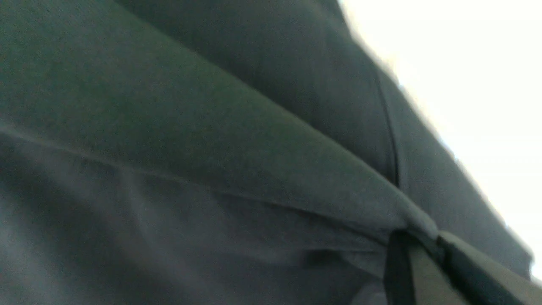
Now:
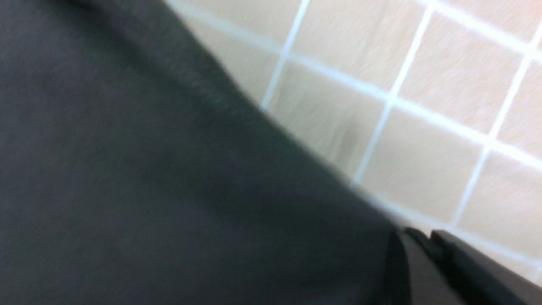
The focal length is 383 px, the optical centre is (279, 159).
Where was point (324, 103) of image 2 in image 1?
out of view
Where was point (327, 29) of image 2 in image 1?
out of view
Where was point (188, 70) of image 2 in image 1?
out of view
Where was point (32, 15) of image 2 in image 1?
out of view
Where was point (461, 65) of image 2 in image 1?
out of view
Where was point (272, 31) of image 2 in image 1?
out of view
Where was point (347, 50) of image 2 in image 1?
out of view
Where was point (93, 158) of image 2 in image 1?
out of view
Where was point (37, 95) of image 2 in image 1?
out of view
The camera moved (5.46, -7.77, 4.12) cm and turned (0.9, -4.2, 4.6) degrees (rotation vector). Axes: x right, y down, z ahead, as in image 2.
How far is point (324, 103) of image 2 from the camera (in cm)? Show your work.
Match in image 1: out of view, so can't triangulate
Estimated depth ~ 14.8 cm
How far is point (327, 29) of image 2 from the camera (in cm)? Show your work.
Match in image 1: out of view, so can't triangulate
Estimated depth ~ 14.4 cm
